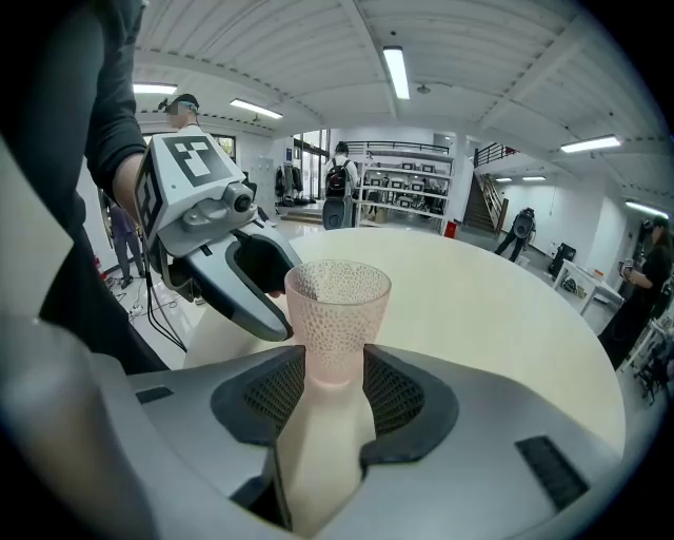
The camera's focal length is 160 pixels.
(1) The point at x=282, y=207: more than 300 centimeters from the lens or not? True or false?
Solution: true
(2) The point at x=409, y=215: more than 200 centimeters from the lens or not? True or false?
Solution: true
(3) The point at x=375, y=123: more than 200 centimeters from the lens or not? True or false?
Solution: true
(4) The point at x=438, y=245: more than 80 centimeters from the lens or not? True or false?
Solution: false
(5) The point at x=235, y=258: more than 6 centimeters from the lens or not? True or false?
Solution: true
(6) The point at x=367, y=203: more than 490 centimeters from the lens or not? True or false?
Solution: false
